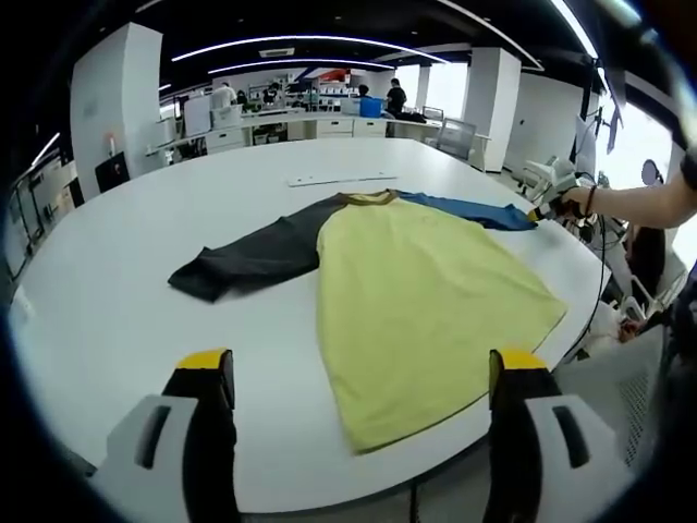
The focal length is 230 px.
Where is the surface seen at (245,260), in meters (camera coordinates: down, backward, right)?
(0.005, -0.282, -0.152)

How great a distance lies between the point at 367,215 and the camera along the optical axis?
41.6 cm

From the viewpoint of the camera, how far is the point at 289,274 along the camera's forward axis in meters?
0.294

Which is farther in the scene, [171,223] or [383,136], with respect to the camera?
[383,136]

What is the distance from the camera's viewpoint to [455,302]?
269 mm

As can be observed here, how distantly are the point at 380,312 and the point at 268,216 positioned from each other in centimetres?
28.6

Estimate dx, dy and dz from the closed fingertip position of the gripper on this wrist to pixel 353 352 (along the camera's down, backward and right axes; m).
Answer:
(0.042, -0.087, -0.003)

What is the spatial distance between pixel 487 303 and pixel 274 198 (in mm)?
447

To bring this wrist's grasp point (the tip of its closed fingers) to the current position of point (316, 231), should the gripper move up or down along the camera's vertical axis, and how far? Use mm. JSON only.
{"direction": "up", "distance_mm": 92}

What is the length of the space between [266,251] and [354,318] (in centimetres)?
16.8

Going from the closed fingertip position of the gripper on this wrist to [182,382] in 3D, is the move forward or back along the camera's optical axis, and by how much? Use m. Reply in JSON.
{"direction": "back", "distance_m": 0.065}

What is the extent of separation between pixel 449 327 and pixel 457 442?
131 mm

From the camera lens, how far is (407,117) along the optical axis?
2553 mm

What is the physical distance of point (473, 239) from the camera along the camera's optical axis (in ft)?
1.268

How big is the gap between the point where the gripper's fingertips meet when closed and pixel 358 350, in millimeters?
98

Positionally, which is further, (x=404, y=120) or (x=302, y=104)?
(x=302, y=104)

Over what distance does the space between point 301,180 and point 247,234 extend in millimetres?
257

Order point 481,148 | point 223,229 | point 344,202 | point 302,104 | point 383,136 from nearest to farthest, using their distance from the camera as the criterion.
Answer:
1. point 223,229
2. point 344,202
3. point 383,136
4. point 481,148
5. point 302,104

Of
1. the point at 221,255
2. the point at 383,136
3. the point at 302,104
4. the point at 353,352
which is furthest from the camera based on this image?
the point at 302,104

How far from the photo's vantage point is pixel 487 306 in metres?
0.264

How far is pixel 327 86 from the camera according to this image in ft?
15.738

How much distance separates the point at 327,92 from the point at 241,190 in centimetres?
601.0

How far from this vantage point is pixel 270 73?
4.598 meters

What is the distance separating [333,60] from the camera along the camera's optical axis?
4.810 meters

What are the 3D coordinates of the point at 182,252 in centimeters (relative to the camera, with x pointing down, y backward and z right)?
(-0.9, -31.0, -30.2)

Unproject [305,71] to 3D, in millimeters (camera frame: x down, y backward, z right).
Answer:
(-5306, -4859, -1525)

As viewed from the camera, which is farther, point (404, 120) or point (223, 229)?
point (404, 120)
